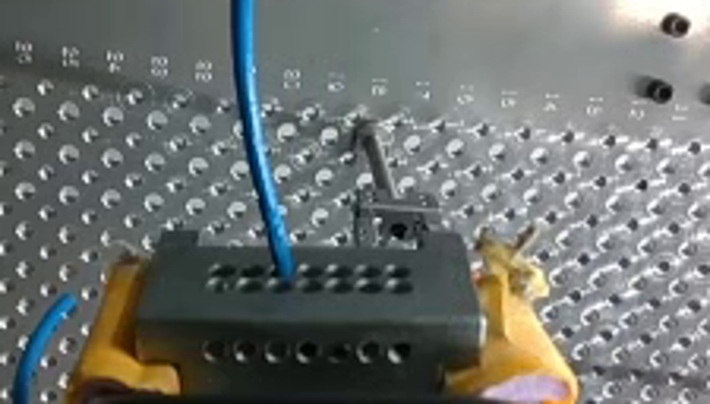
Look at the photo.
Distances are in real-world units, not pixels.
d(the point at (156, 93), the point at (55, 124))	1.9 inches
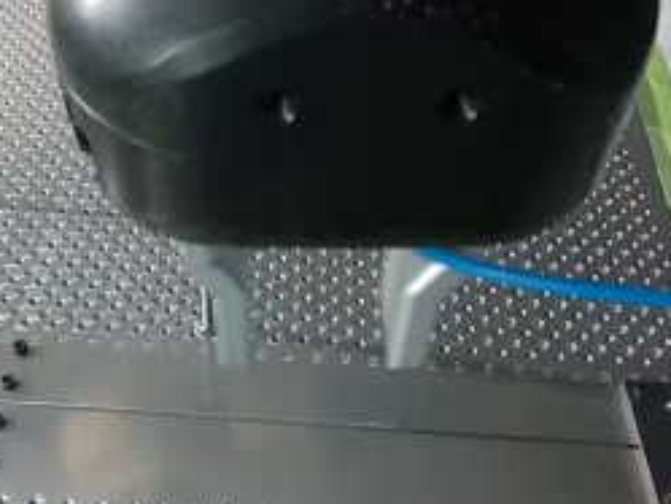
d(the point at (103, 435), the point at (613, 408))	13.4 inches
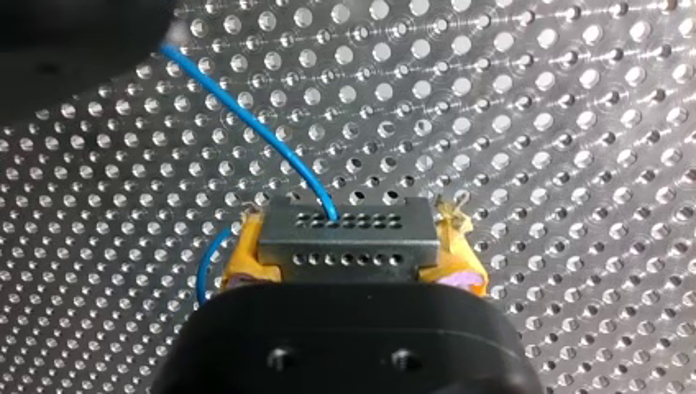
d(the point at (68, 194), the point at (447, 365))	13.2 inches
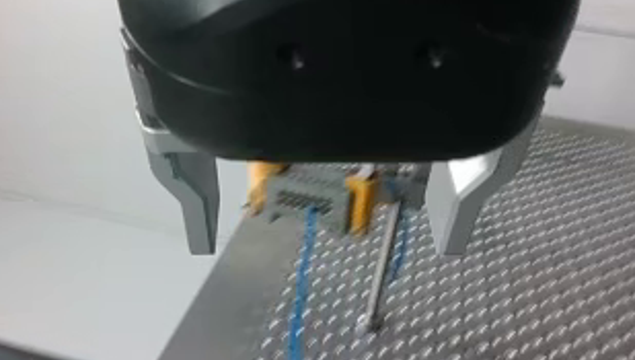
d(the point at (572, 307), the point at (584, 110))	37.0 inches
